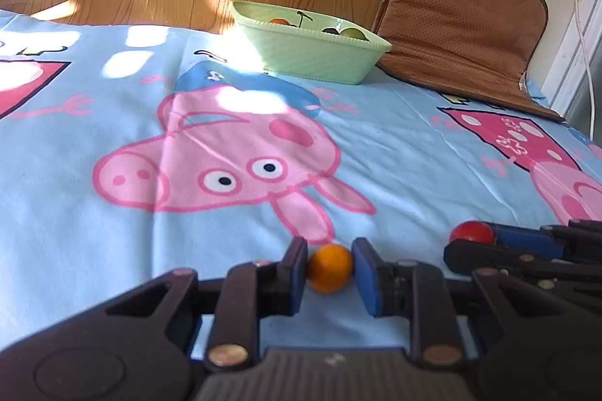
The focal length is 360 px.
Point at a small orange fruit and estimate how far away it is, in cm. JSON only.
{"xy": [329, 267], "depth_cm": 14.4}
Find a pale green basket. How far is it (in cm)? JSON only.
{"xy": [311, 47], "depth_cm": 34.9}
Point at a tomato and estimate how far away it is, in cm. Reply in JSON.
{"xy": [472, 232], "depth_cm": 18.6}
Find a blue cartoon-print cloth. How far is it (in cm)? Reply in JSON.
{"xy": [228, 218], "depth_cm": 17.5}
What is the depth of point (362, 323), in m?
0.146
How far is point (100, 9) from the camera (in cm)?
39.8
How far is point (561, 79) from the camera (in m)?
0.713
